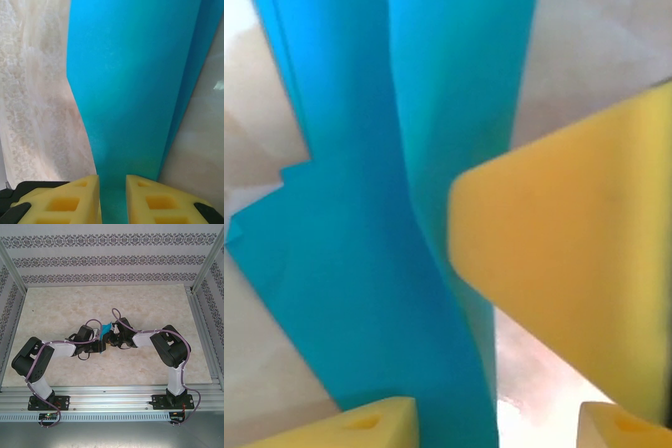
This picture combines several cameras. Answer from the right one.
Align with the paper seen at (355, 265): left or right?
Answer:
Left.
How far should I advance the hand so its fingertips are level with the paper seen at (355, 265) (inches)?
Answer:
Around 0.3 inches.
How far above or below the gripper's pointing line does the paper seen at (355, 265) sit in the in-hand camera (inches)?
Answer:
1.2 inches up.
